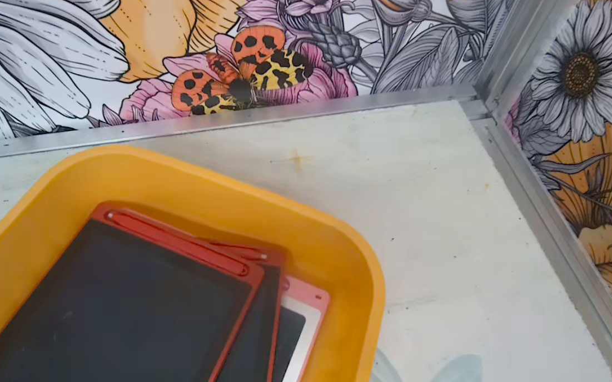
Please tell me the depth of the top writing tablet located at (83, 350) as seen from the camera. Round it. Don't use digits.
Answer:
Ten inches
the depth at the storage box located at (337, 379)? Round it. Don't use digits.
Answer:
Nine inches
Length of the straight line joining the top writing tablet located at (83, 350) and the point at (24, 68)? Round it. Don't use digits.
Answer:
Ten inches
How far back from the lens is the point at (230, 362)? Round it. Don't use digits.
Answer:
Ten inches
